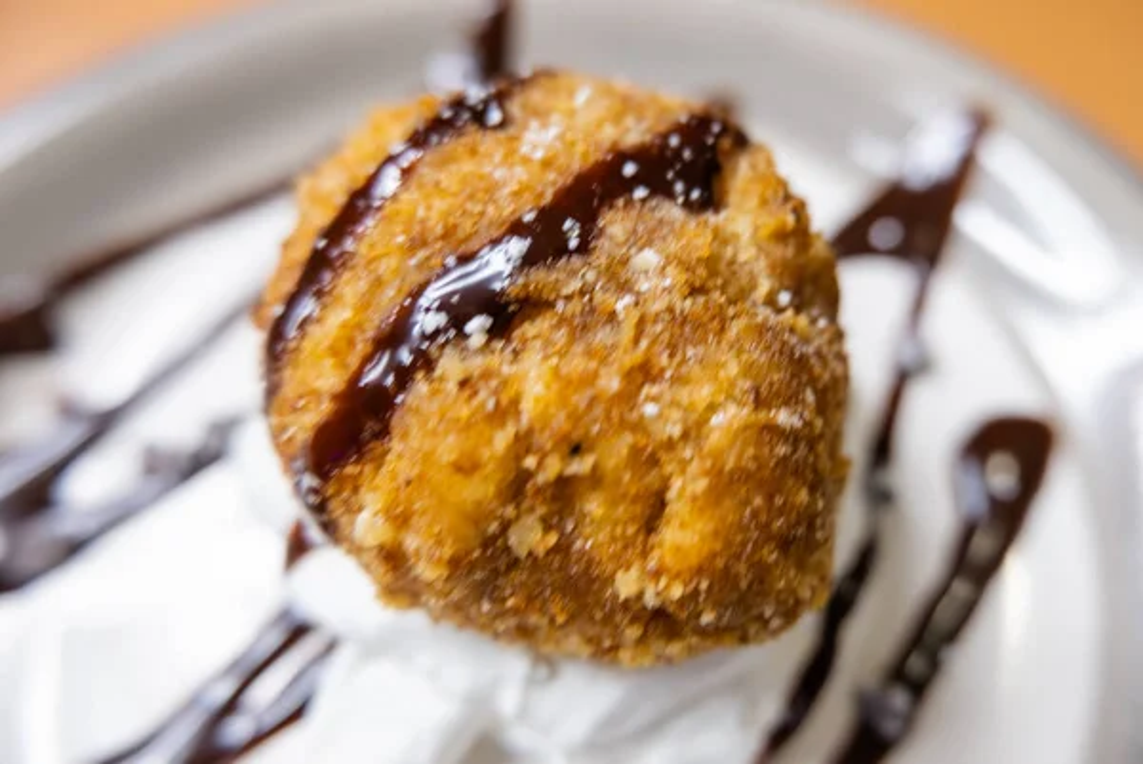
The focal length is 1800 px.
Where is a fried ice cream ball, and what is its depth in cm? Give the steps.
Position in the image: (578, 387)
Opposite edges: (343, 147), (806, 610)
Apparent span = √((806 - 343)² + (610 - 147)²) = 655 px
Actual span ≈ 7.2 cm
Distance = focal length · actual span / apparent span = 1800 · 7.2 / 655 = 19.8 cm
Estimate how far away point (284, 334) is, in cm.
21.0
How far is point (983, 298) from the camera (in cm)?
27.2
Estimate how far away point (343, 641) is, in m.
0.232
